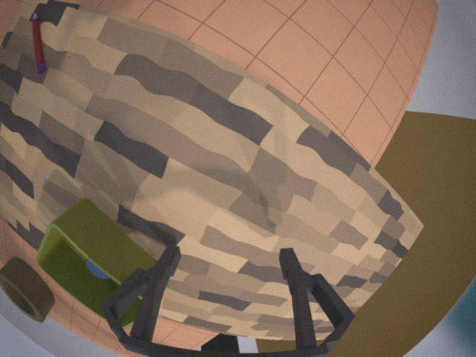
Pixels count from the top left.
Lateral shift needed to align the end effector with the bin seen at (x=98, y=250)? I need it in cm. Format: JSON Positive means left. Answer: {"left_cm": 10.3}
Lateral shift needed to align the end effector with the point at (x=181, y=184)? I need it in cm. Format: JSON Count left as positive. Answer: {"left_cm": 3.9}
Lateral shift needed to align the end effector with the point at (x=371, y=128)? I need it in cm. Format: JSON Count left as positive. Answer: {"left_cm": -14.4}
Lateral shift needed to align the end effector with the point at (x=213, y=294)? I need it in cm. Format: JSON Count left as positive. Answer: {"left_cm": 2.0}
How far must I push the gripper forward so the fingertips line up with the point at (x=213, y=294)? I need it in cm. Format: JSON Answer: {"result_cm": 1.2}
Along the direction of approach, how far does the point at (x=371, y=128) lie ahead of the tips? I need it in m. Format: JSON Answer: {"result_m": 0.036}
